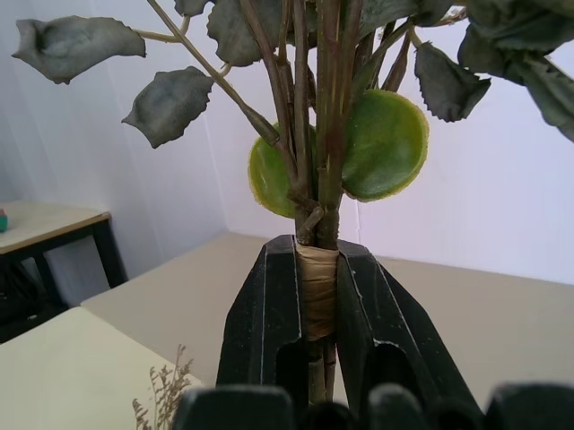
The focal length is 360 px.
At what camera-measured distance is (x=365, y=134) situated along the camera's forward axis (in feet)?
0.279

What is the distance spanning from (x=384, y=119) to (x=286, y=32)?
1.22 inches

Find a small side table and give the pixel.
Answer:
(46,225)

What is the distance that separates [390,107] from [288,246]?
42 mm

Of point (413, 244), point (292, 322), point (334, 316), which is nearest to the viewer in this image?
point (292, 322)

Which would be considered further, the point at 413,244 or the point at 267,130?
the point at 413,244

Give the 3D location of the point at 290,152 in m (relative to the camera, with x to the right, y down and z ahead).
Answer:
(0.002, -0.015, 0.088)

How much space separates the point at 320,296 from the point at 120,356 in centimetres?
53.9

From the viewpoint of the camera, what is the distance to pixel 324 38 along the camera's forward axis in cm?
7.7

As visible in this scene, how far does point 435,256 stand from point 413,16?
0.562 meters

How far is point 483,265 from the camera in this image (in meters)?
0.545

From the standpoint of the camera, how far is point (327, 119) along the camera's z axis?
0.082m

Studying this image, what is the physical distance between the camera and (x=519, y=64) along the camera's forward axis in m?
0.085

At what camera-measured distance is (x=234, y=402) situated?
0.047 m

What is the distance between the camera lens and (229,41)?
0.306 ft

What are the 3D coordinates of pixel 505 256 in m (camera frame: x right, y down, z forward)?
(0.333, 0.064, 0.523)

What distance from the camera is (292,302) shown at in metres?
0.067

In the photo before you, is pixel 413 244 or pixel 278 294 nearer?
pixel 278 294
